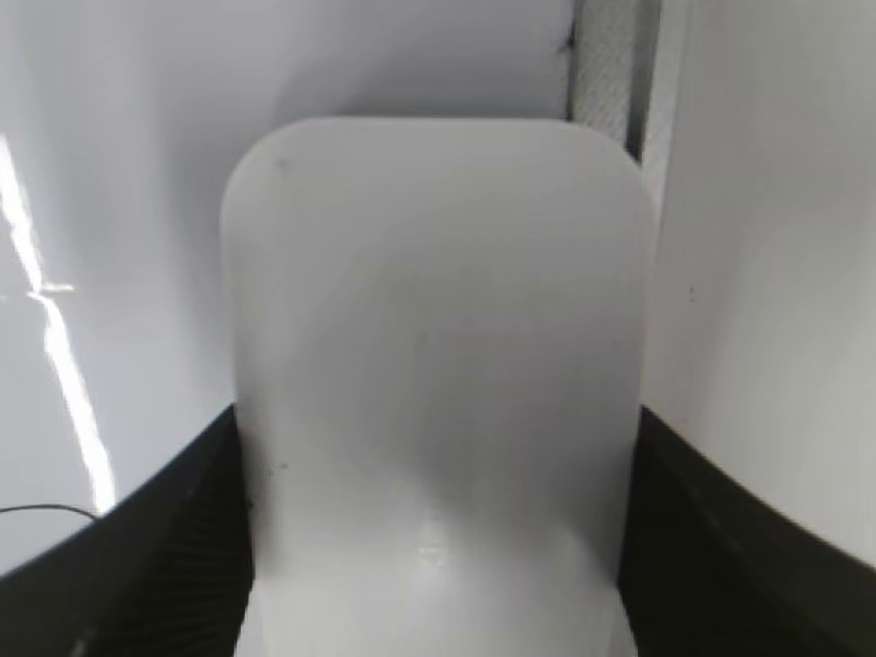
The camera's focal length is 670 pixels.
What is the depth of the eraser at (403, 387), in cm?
9.9
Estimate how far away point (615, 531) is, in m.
0.108
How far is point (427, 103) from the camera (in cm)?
11.6
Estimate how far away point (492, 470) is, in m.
0.101
